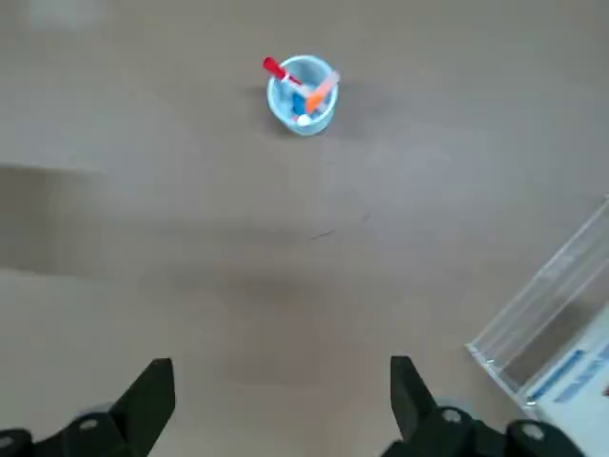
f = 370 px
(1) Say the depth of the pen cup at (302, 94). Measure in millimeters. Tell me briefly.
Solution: 510 millimetres or so.
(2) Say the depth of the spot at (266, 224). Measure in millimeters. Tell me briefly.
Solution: 601 millimetres or so.
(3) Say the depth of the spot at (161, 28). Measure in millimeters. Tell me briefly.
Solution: 589 millimetres or so.
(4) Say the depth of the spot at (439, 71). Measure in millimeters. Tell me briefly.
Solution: 553 millimetres or so.
